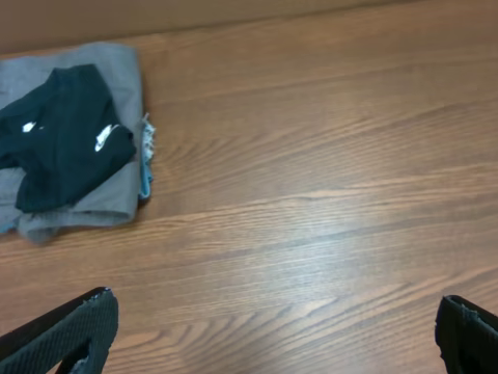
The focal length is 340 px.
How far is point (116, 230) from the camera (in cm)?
51.4
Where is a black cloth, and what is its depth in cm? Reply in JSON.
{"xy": [46, 131], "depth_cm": 46.0}
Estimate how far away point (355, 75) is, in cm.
62.2
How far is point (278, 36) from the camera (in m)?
0.651
